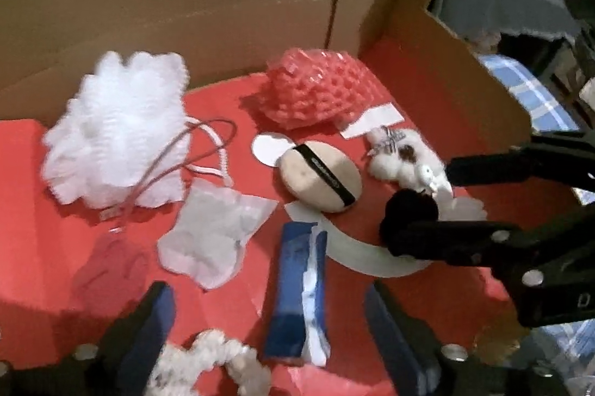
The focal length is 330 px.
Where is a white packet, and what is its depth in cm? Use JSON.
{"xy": [214, 229], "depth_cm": 18.1}
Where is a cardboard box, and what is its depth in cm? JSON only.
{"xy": [160, 2], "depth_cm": 17.4}
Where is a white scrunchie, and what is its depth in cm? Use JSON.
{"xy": [214, 383], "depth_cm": 15.2}
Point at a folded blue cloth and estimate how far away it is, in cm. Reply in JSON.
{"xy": [294, 295], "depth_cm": 16.3}
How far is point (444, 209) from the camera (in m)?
0.205
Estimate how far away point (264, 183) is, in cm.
21.4
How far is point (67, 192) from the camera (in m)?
0.166
